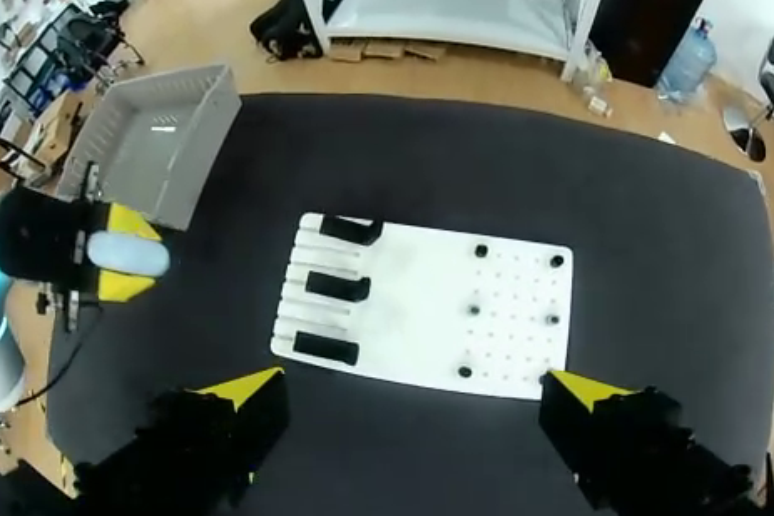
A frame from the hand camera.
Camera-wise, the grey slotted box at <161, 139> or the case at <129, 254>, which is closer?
The case is closer to the camera.

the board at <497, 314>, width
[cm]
About 15.8 cm across.

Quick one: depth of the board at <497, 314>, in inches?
Looks like 13.3 in.

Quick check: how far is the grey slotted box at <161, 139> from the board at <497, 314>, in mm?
Estimated: 583 mm.

